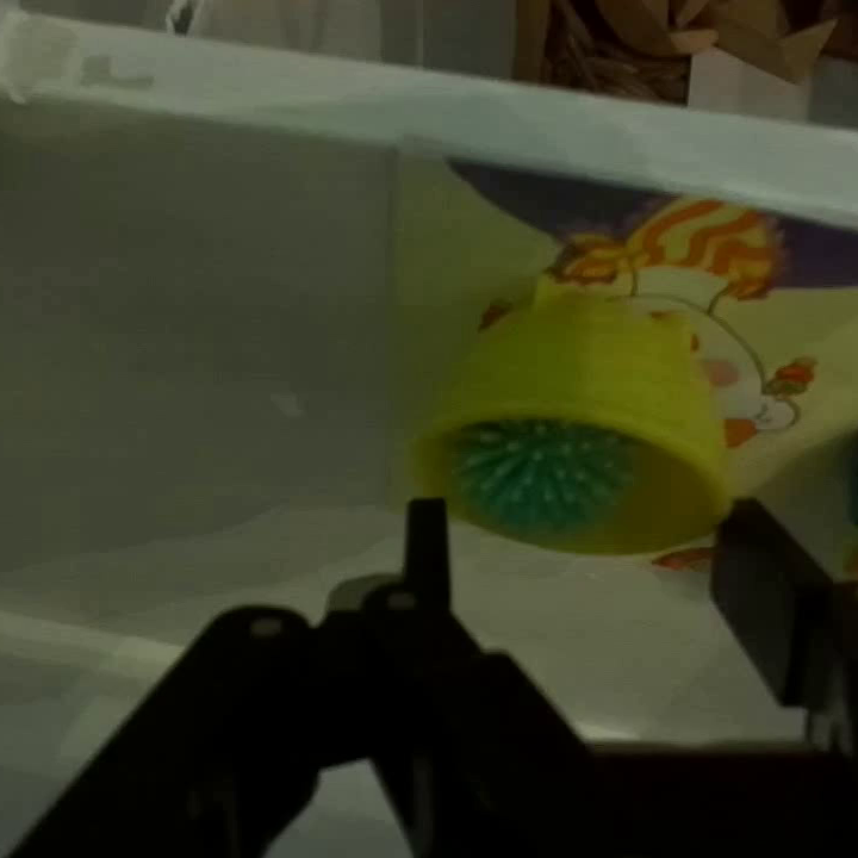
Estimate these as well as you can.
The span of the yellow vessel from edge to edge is 5.2 cm.
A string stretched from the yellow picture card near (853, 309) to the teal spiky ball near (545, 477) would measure 6.2 cm.
